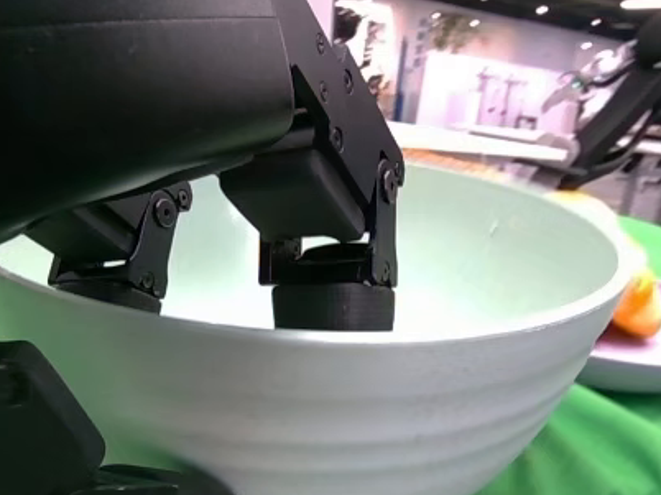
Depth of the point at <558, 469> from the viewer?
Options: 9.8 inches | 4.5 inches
9.8 inches
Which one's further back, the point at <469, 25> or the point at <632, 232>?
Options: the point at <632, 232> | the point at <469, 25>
the point at <469, 25>
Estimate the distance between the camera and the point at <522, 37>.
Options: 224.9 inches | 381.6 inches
224.9 inches
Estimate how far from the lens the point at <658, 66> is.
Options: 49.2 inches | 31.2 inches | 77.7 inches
77.7 inches
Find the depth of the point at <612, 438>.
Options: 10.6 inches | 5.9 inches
10.6 inches
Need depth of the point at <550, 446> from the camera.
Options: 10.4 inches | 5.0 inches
10.4 inches
